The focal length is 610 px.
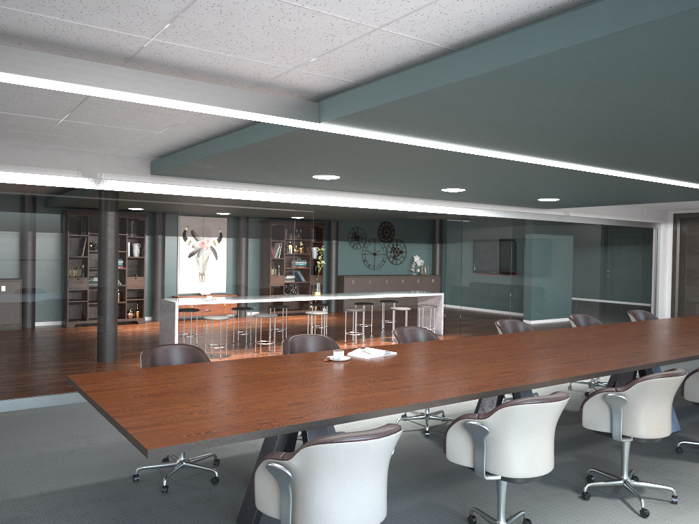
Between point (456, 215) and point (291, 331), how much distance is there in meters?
2.81

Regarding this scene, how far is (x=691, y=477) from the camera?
3.75 metres

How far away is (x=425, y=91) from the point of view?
2493mm

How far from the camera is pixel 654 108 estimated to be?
2710mm

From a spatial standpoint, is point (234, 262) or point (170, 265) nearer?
point (170, 265)

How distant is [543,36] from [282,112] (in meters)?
1.41

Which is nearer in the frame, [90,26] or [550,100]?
[90,26]

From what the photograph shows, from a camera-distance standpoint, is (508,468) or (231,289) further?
(231,289)

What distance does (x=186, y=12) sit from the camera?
2118mm

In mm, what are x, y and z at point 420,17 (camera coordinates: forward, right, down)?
(2125, 248, -859)

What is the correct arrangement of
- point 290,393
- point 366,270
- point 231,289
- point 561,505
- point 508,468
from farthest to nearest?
point 366,270, point 231,289, point 561,505, point 290,393, point 508,468

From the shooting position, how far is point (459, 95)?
2.55 metres

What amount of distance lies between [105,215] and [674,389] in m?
4.61

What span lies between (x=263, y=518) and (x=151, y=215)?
134 inches

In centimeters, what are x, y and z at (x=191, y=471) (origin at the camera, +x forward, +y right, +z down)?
(372, -97, 129)

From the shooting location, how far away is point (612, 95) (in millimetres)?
2515

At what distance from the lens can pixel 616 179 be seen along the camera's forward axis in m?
5.27

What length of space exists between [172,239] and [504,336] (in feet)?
10.4

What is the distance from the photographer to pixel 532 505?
10.8ft

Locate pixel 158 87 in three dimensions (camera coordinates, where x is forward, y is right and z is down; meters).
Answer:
(2.67, -0.84, -0.77)

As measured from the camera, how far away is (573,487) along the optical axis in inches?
140

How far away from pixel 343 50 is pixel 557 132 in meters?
1.40

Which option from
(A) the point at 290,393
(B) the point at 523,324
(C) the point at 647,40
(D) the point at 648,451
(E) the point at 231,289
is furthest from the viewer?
(E) the point at 231,289
